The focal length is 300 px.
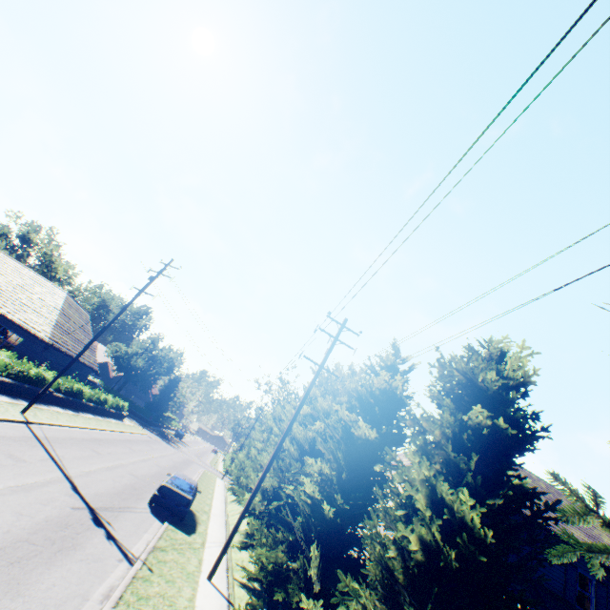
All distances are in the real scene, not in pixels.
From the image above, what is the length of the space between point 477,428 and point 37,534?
10998mm

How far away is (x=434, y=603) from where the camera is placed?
195 inches

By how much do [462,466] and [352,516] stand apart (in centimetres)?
547

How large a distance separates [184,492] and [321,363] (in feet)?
30.7

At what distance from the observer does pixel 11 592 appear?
5.76 metres

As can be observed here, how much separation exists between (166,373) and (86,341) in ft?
101

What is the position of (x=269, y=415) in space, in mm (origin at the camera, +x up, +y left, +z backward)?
(-15148, 4918, -41969)

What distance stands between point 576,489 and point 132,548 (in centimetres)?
1250

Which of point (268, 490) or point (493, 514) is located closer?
point (493, 514)

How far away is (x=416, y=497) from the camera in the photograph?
215 inches

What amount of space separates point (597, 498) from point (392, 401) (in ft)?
30.3

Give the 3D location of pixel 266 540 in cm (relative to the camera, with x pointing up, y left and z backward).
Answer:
(-743, 122, -960)

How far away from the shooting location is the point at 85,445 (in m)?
18.1

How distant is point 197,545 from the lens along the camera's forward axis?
13.2 meters

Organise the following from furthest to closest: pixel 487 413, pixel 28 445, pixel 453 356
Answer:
pixel 28 445
pixel 453 356
pixel 487 413

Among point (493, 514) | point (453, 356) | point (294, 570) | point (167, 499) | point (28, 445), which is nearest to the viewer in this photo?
point (493, 514)

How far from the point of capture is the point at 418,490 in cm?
597

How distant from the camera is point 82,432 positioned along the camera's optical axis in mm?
20797

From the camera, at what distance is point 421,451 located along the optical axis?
6.69 m

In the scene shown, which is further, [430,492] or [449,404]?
[449,404]

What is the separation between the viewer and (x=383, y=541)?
20.3ft

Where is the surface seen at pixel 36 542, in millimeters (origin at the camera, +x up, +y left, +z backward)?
(-5826, 6574, -7473)

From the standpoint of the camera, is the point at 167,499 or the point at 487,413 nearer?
the point at 487,413
